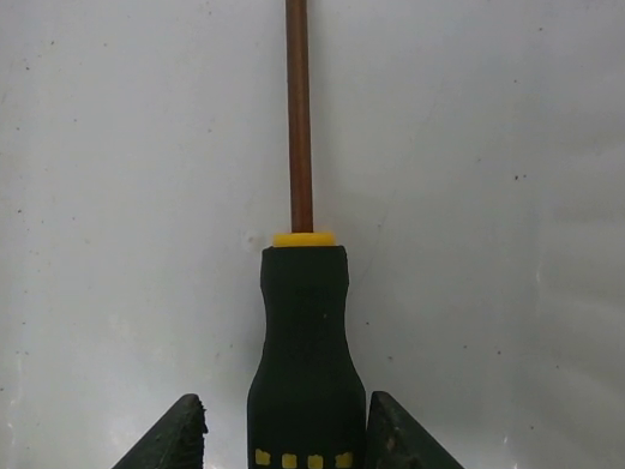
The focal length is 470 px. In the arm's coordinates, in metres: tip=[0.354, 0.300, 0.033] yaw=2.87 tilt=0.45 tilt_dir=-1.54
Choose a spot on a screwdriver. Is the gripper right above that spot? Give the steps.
Screwdriver: pixel (307, 402)
Where the gripper would land: (285, 419)
Gap right in the image ≈ 0.006 m
Gap up in the image ≈ 0.006 m
Image right, in the arm's axes = (cos(yaw), sin(yaw)) = (cos(2.87), sin(2.87)) = (-0.963, 0.268)
Image up, in the arm's axes = (-sin(yaw), cos(yaw)) = (-0.268, -0.963)
Move = gap right × image right + gap up × image up = 0.006 × (-0.963, 0.268) + 0.006 × (-0.268, -0.963) = (-0.007, -0.004) m
Goal = tip + move = (0.354, 0.300) + (-0.007, -0.004) = (0.347, 0.296) m
Length of the move = √((-0.007)² + (-0.004)²) = 0.008 m
Lined up (within 0.02 m)? 0.008 < 0.02, so yes
